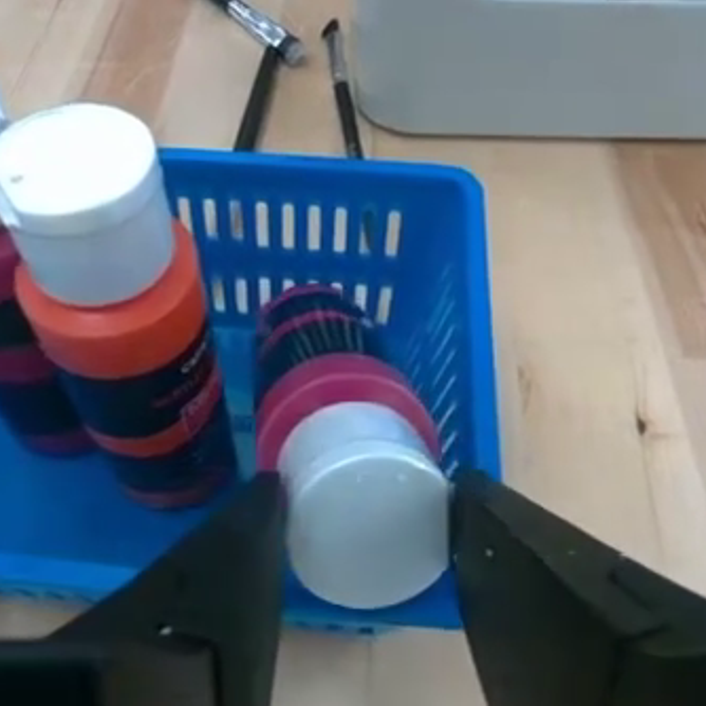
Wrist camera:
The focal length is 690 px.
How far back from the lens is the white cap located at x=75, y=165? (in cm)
Close to 10.3 cm.
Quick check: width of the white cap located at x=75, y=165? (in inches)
My estimate is 1.0 in.
